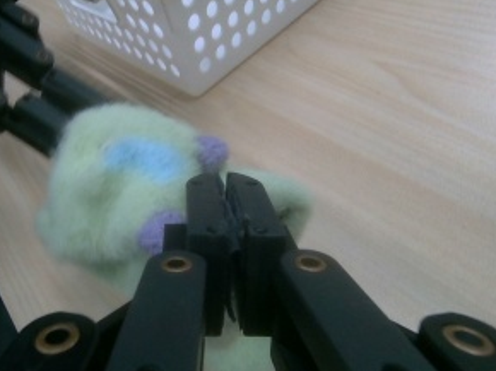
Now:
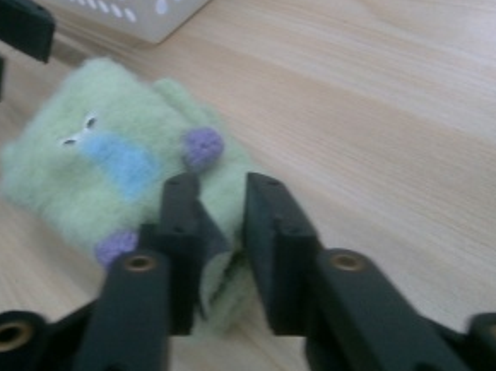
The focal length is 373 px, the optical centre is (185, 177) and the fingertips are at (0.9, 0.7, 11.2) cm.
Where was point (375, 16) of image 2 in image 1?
[407, 90]
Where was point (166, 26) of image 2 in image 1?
[207, 81]
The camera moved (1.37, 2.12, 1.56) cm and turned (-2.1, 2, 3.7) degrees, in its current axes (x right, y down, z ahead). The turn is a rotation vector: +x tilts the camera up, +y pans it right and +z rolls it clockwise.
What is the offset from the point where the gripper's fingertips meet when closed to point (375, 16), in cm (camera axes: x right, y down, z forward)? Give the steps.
Same point in image 1: (407, 90)
Lens distortion: small
Corrected for the turn = (407, 90) rotated by (2.1, -2, -3.7) degrees = (385, 64)
Shift in y = 64 - 16 = 48 px
Pixels from centre = 64 - 177 = -113 px
Depth = (focal length * move down - pixels from centre * move ahead) / shift = (373 * 2.12 - (-113) * 1.56) / 48 = (790.76 - (-176.28)) / 48 = 967.04 / 48 = 20.1 cm
Right of the camera = (x - centre x) * depth / focal length = (375 - 185) * 20.1 / 373 = 10.2 cm
Down from the camera = (y - centre y) * depth / focal length = (16 - 177) * 20.1 / 373 = -8.7 cm
From the fingertips = (right, down, depth) - fingertips = (10.2, -8.7, 20.1) - (0.9, 0.7, 11.2) = (9.3, -9.4, 8.9) cm
Between the fingers? no
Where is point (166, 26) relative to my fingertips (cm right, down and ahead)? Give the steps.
Same point in image 1: (207, 81)
Lens distortion: small
Corrected for the turn = (207, 81) rotated by (2.1, -2, -3.7) degrees = (187, 66)
Shift in y = 66 - 26 = 40 px
Pixels from centre = 66 - 177 = -111 px
Depth = (focal length * move down - pixels from centre * move ahead) / shift = (373 * 2.12 - (-111) * 1.56) / 40 = (790.76 - (-173.16)) / 40 = 963.92 / 40 = 24.1 cm
Right of the camera = (x - centre x) * depth / focal length = (166 - 185) * 24.1 / 373 = -1.2 cm
Down from the camera = (y - centre y) * depth / focal length = (26 - 177) * 24.1 / 373 = -9.8 cm
From the fingertips = (right, down, depth) - fingertips = (-1.2, -9.8, 24.1) - (0.9, 0.7, 11.2) = (-2.1, -10.5, 12.9) cm
Between the fingers? no
